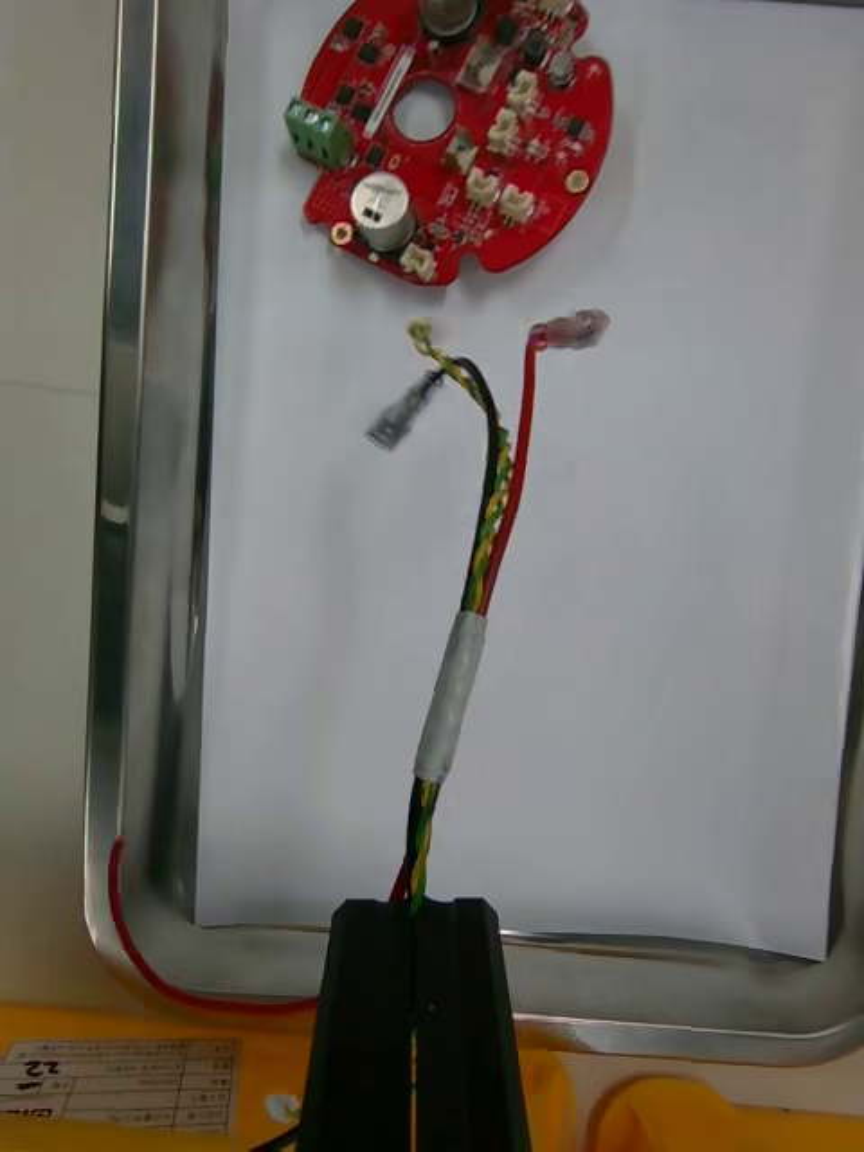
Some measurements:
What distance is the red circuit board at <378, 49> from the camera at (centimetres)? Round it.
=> About 20 cm.
